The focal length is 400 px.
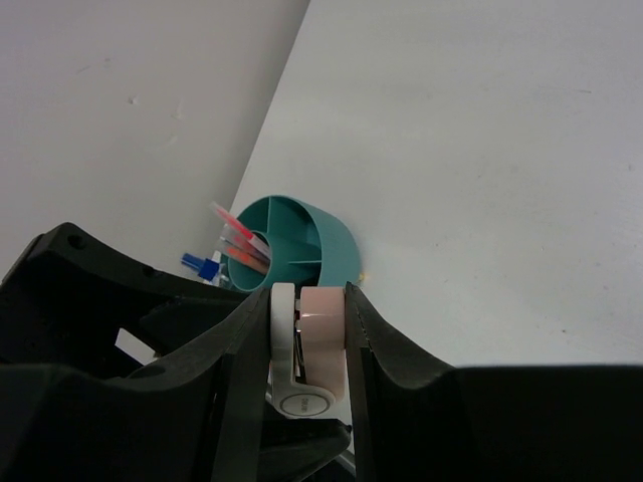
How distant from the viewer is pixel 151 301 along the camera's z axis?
16.7cm

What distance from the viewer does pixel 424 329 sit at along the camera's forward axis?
40.6cm

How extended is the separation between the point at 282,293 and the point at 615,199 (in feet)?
1.07

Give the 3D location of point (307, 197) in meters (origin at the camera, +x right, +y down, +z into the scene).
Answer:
(-0.020, -0.061, 0.523)

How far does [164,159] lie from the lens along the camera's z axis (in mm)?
543

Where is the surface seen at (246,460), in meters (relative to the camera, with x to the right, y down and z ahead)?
(-0.017, 0.048, 0.087)

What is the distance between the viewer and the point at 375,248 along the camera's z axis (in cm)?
45.3

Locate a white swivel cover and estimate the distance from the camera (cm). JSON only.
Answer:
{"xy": [284, 340], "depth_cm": 12.7}

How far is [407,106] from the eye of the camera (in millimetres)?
456

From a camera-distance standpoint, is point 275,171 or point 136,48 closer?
point 136,48

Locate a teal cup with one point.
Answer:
(322, 246)

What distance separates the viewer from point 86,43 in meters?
0.43

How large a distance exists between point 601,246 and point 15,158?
58.3 cm

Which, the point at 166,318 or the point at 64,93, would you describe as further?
the point at 64,93

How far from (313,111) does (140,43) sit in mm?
227

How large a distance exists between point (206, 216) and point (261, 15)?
0.31 metres

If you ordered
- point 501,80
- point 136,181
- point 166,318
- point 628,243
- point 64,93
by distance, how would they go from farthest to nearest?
point 136,181 > point 64,93 > point 501,80 > point 628,243 > point 166,318

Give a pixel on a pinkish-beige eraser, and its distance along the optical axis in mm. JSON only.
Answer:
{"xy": [324, 336], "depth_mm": 127}

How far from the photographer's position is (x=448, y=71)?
17.04 inches

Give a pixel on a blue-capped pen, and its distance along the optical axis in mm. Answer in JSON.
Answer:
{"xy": [204, 267], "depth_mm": 429}

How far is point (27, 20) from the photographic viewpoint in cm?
39.5
